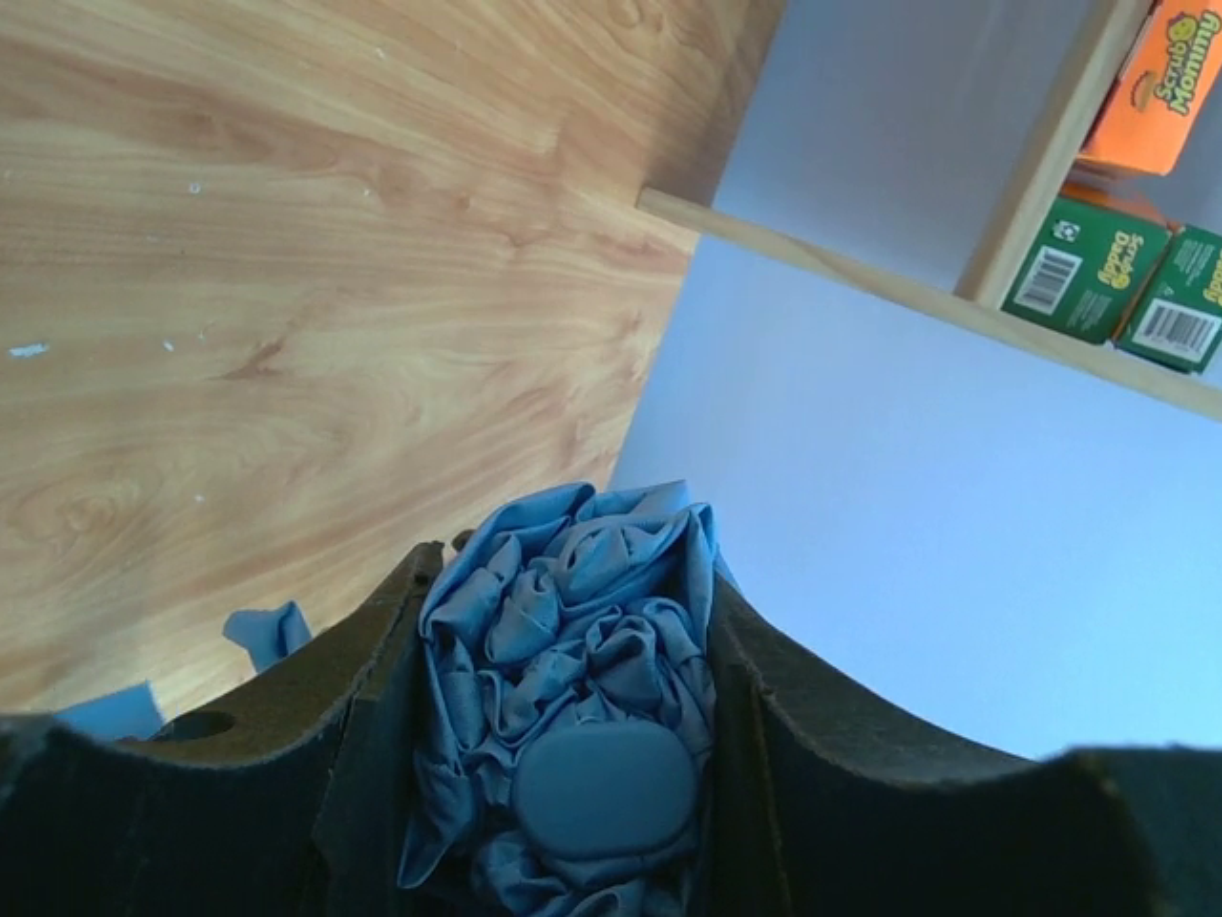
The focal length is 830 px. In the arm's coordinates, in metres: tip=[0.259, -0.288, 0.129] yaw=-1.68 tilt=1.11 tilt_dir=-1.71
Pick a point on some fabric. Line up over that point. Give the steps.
Fabric: at (566, 610)
Going straight down, the gripper lands at: (69, 341)
Error right in the image ≈ -0.022 m, after correcting for the viewing angle (in raw pixels, the point is right of the landing spot)
Error up in the image ≈ 0.030 m, after correcting for the viewing angle (in raw pixels, the point is below the landing spot)
Image right, in the arm's axes = (cos(yaw), sin(yaw)) = (cos(-1.68), sin(-1.68)) = (-0.109, -0.994)
Image up, in the arm's axes = (-sin(yaw), cos(yaw)) = (0.994, -0.109)
Move = error right × image right + error up × image up = -0.022 × (-0.109, -0.994) + 0.030 × (0.994, -0.109) = (0.032, 0.019) m
Target = tip + move = (0.259, -0.288) + (0.032, 0.019) = (0.291, -0.269) m
Length of the move = √(0.032² + 0.019²) = 0.037 m
Lined up to begin with (within 0.02 m)? 0.037 ≥ 0.02, so no
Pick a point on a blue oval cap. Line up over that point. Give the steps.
Blue oval cap: at (606, 778)
Going straight down, the gripper lands at: (69, 341)
Error right in the image ≈ -0.042 m, after correcting for the viewing angle (in raw pixels, the point is right of the landing spot)
Error up in the image ≈ 0.034 m, after correcting for the viewing angle (in raw pixels, the point is below the landing spot)
Image right, in the arm's axes = (cos(yaw), sin(yaw)) = (cos(-1.68), sin(-1.68)) = (-0.109, -0.994)
Image up, in the arm's axes = (-sin(yaw), cos(yaw)) = (0.994, -0.109)
Move = error right × image right + error up × image up = -0.042 × (-0.109, -0.994) + 0.034 × (0.994, -0.109) = (0.038, 0.038) m
Target = tip + move = (0.259, -0.288) + (0.038, 0.038) = (0.297, -0.250) m
Length of the move = √(0.038² + 0.038²) = 0.054 m
Lined up to begin with (within 0.02 m)? 0.054 ≥ 0.02, so no
